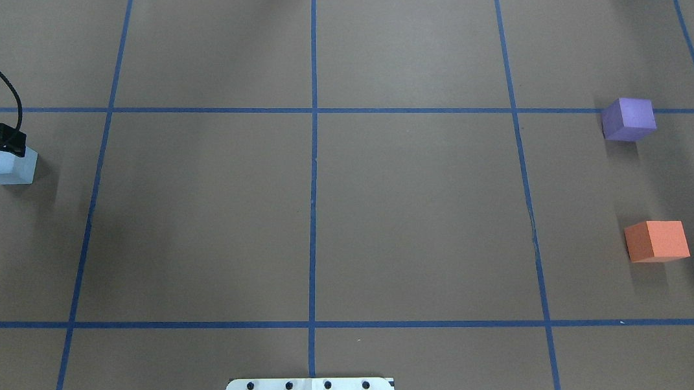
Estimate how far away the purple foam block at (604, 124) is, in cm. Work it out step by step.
Physical size ≈ 6.2 cm
Endpoints: (602, 109), (606, 140)
Size in the image = √((606 - 602)² + (140 - 109)²) = 31 px
Focal length ≈ 450 px
Depth = focal length · physical size / size in the image = 450 · 6.2 / 31 = 90.0 cm
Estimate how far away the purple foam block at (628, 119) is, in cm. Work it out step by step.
Physical size ≈ 7.8 cm
Endpoints: (628, 98), (628, 140)
Size in the image = 140 - 98 = 42 px
Depth = focal length · physical size / size in the image = 450 · 7.8 / 42 = 83.6 cm
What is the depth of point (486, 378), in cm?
73.4
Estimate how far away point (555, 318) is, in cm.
76.6
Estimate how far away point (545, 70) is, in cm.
93.6
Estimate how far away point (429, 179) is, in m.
0.852
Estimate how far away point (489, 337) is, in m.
0.756
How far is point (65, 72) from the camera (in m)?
0.927
